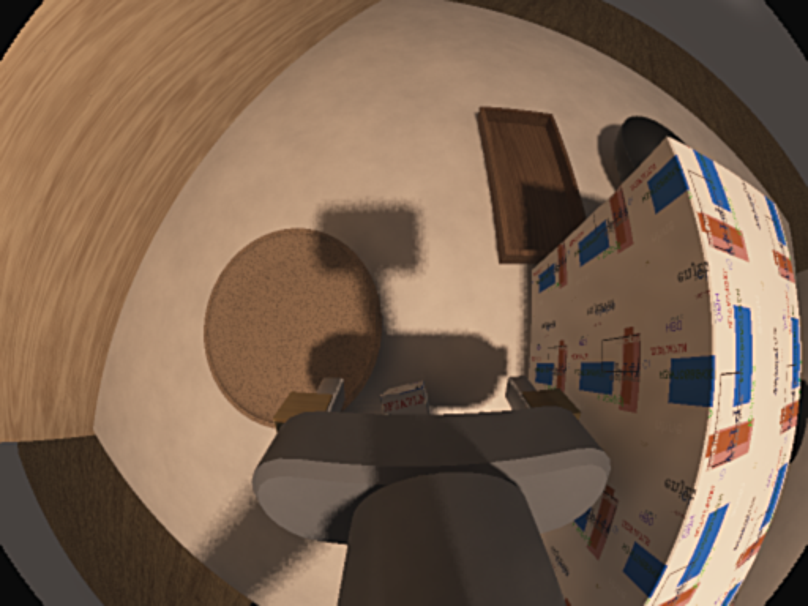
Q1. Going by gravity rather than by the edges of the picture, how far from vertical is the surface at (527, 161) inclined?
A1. 90°.

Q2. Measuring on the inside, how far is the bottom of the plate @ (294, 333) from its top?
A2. 1.0 cm.

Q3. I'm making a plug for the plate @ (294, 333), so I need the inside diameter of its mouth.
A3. 16.2 cm.

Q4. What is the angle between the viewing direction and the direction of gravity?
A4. 12°.

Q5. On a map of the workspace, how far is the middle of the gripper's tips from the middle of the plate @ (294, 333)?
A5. 12.6 cm.

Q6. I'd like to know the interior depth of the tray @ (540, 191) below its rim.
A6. 1.8 cm.

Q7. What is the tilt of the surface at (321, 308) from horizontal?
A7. 0°.

